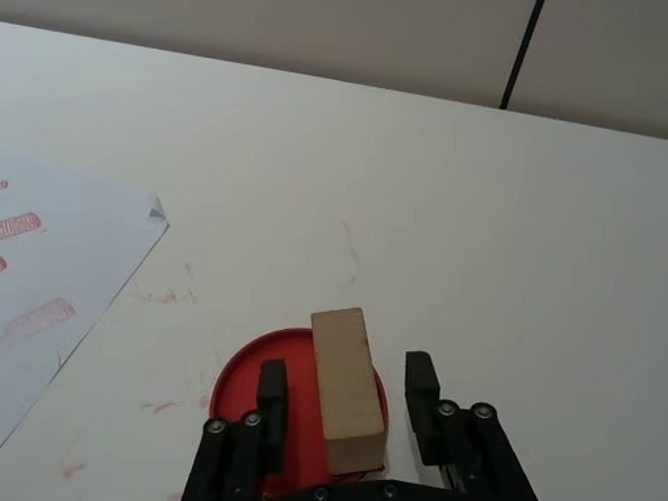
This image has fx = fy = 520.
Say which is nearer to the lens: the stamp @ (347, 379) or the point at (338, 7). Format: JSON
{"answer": "stamp @ (347, 379)"}
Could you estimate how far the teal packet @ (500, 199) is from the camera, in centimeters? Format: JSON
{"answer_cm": null}
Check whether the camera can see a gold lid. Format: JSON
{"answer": false}
